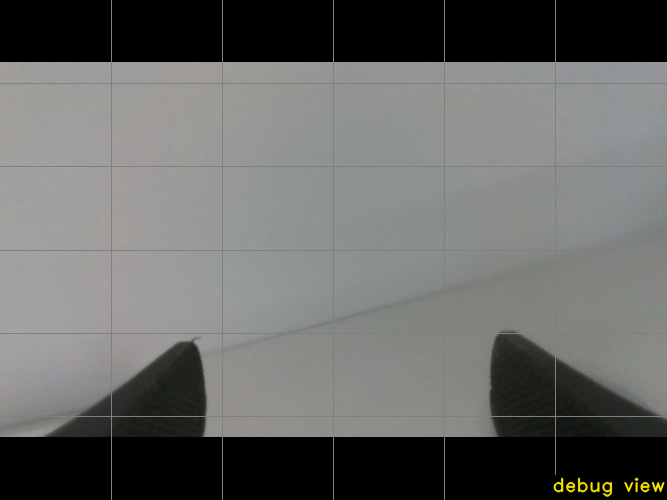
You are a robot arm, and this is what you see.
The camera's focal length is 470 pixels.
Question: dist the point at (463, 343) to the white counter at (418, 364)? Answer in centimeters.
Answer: 7.1

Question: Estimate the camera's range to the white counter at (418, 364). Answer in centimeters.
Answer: 64.3

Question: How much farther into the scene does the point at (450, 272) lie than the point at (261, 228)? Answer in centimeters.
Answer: 11.9

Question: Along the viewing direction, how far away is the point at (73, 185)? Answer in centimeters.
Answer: 55.6

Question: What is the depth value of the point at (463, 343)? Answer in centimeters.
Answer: 65.7

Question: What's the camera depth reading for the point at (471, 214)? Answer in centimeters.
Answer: 69.5

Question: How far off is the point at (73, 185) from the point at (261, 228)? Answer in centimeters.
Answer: 22.7

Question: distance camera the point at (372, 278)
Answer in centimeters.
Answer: 72.4

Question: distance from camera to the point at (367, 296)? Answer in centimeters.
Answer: 74.3

